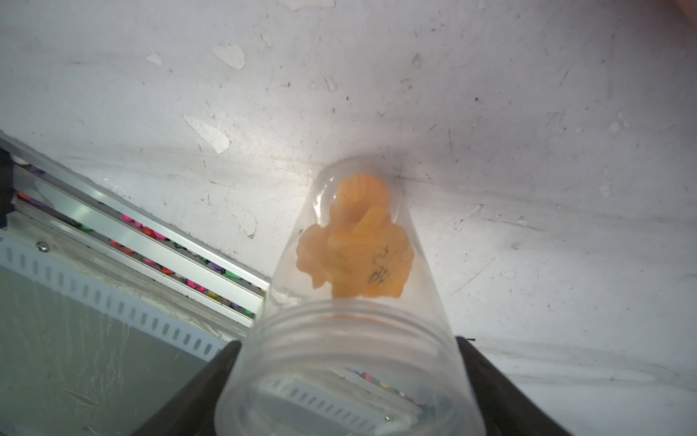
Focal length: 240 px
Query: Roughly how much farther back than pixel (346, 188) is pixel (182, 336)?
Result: 0.111 m
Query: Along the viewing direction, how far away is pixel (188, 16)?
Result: 0.131 m
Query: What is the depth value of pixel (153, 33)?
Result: 0.135 m
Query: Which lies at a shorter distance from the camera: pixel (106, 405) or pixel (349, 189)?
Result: pixel (349, 189)
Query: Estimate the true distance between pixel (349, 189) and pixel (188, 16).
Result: 0.122 m
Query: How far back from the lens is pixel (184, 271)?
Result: 0.209 m
